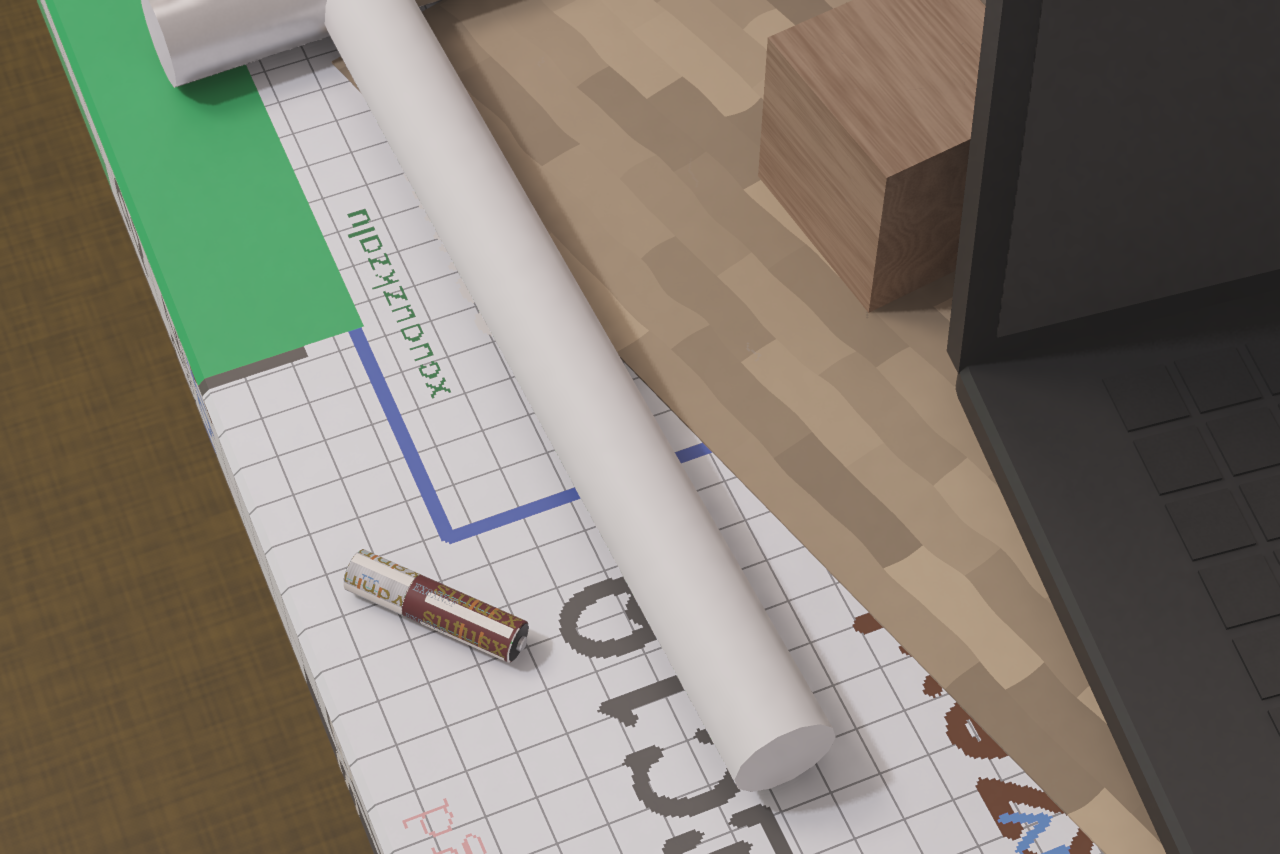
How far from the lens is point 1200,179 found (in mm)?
582

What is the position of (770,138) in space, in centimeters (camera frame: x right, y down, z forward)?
(3.4, -7.4, 64.2)

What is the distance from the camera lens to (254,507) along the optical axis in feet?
1.97

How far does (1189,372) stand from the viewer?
608mm

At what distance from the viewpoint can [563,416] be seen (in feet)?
1.93

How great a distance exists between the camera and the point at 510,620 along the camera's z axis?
22.50 inches

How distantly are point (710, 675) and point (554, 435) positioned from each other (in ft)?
0.25

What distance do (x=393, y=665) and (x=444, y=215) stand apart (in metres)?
0.12

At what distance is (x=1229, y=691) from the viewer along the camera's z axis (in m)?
0.56

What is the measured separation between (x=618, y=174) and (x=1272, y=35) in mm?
183

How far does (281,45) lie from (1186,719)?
0.983ft

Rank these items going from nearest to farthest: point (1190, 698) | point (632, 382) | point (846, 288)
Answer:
point (1190, 698)
point (632, 382)
point (846, 288)

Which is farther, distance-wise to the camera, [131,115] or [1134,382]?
[131,115]

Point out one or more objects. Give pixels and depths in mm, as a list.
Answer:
- block [875, 137]: 598 mm

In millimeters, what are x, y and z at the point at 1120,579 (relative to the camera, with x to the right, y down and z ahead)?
(111, 35, 576)

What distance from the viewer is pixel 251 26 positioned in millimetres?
663

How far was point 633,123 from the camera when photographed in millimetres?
671

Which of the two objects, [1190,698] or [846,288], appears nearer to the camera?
[1190,698]
